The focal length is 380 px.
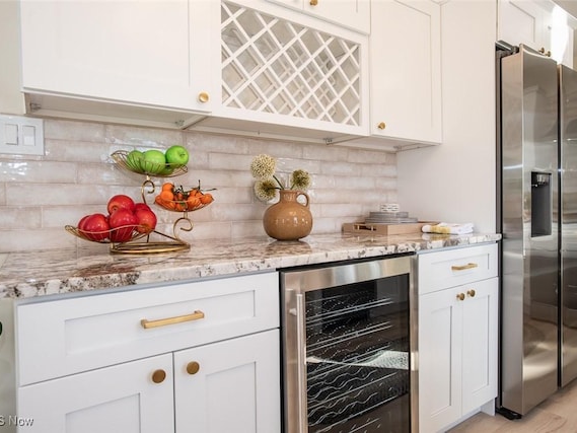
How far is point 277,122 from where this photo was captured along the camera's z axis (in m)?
1.56

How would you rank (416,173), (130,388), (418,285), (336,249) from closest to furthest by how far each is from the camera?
(130,388), (336,249), (418,285), (416,173)

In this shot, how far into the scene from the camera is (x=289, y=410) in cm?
115

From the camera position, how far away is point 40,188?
137cm

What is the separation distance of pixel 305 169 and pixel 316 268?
0.91m

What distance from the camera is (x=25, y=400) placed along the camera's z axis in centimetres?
81

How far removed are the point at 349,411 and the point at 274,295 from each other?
1.96ft

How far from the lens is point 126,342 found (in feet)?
3.02

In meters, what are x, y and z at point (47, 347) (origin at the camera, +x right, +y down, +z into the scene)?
(-0.52, 0.28, 0.83)

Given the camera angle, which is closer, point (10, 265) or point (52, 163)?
point (10, 265)

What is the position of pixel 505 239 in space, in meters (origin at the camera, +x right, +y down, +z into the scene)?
(1.08, 0.12, 1.84)

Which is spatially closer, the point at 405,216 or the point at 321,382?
the point at 321,382

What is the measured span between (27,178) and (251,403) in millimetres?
1074

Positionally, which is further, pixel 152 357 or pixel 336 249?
pixel 336 249

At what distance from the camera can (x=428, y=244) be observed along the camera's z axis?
5.01ft

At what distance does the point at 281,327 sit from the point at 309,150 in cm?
113

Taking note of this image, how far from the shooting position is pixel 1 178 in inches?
51.7

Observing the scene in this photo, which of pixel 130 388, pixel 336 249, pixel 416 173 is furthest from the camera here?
pixel 416 173

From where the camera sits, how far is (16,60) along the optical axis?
131cm

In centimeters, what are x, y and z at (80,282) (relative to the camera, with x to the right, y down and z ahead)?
(-46, 14, 85)

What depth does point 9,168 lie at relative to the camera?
4.35ft

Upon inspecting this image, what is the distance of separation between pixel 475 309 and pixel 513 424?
618 mm

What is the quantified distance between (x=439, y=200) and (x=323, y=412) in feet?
4.48
